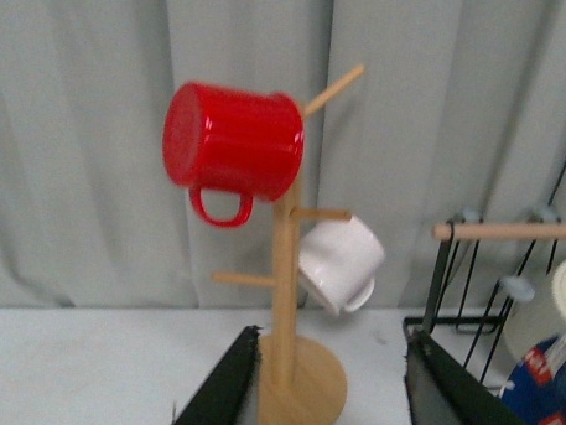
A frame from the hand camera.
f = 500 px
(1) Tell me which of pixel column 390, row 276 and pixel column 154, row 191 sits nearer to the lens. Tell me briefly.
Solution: Pixel column 154, row 191 is nearer.
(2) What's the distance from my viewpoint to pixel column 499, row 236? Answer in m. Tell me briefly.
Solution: That's 0.416 metres.
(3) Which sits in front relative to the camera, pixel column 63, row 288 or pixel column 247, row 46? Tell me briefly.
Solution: Pixel column 247, row 46 is closest.
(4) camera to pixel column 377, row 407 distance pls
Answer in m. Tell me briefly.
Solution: The depth is 0.469 metres.
